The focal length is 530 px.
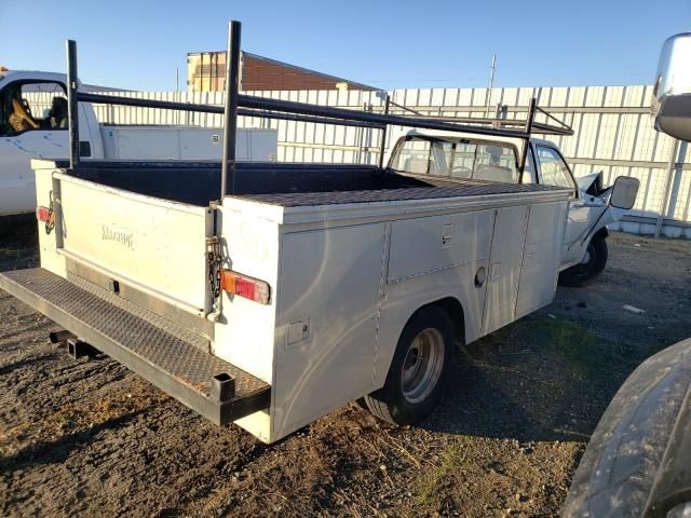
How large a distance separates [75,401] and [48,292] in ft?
2.49

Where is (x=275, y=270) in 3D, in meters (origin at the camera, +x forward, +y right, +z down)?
(2.25, -0.30, 0.05)

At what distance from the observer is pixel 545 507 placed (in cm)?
287

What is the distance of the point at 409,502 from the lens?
282 cm

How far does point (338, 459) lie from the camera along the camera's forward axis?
312cm

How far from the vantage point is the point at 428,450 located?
3.30 m

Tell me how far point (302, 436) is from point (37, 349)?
247 centimetres

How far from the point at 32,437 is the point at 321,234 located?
7.16 ft

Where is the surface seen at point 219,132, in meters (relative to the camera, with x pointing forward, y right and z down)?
(11.30, -2.68, -2.70)

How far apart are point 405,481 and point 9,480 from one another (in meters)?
2.09

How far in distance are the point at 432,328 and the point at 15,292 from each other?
9.01 feet

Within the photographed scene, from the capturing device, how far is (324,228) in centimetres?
240

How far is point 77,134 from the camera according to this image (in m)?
3.69

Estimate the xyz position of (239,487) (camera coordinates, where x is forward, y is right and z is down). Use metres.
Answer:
(2.79, -0.56, 1.20)

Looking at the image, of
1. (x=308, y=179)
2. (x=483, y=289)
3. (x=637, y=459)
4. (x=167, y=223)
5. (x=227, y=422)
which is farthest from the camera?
(x=308, y=179)

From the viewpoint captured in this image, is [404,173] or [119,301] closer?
[119,301]

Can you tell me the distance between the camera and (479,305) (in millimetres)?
3871

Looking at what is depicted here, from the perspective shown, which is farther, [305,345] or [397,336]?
[397,336]

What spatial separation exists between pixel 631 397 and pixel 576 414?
1.87 metres

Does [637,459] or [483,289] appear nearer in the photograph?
[637,459]

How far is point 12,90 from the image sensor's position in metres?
7.16

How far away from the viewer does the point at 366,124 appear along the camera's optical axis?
18.0 ft

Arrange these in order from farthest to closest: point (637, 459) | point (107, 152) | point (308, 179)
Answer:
1. point (107, 152)
2. point (308, 179)
3. point (637, 459)
